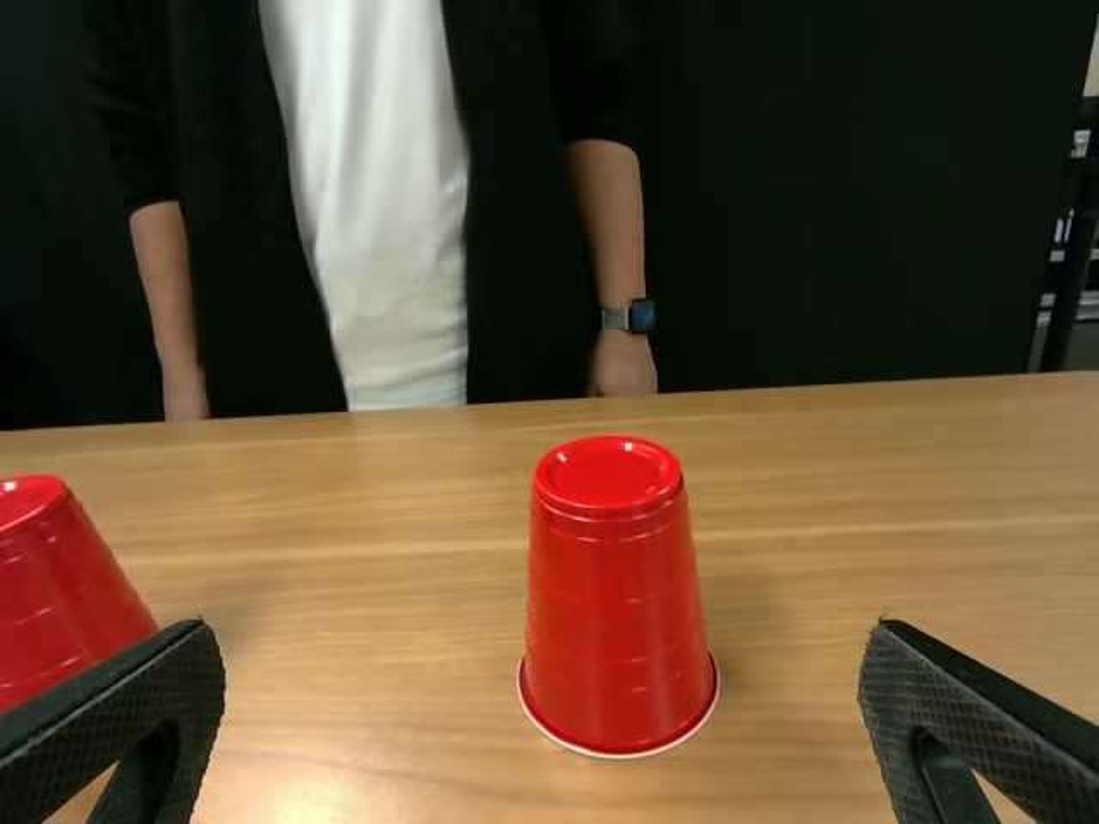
longest extent of the cup seen at <620, 682>: 14 cm
breadth of the cup seen at <620, 682>: 7 cm
the cup seen at <620, 682> camera depth: 27 cm
